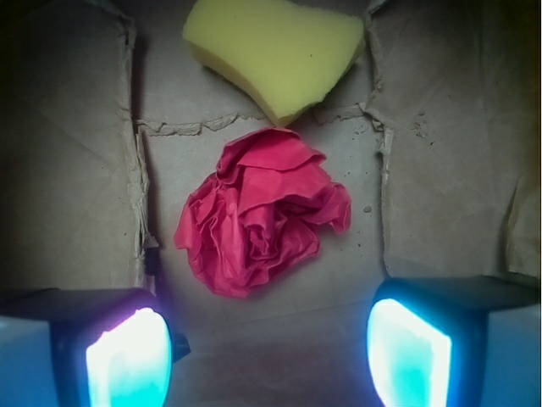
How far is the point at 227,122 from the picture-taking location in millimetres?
118

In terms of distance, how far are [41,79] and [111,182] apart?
0.186 ft

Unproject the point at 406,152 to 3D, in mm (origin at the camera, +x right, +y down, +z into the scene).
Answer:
(64, -24, 119)

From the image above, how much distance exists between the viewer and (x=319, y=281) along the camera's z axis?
0.12 meters

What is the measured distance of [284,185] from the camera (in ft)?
0.27

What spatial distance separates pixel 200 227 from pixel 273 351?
66 millimetres

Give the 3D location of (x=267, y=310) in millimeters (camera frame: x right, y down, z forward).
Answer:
(4, 45, 121)

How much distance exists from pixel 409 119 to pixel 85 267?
0.504 feet

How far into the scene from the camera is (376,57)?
0.360 feet

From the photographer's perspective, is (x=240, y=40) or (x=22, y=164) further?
(x=22, y=164)

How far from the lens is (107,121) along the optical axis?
11.5cm

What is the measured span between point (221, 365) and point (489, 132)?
158 mm

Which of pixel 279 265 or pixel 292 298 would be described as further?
pixel 292 298

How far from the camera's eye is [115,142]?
0.12 m

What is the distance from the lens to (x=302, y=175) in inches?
3.32

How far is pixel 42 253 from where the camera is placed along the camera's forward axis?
11.7cm

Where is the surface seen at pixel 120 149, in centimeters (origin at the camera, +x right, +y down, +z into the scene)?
(-5.7, -2.4, 11.5)

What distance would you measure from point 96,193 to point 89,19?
0.07 metres

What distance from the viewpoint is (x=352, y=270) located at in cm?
12.1

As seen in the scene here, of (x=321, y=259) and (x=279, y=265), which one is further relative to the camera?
(x=321, y=259)

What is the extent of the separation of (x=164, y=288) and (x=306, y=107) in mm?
93
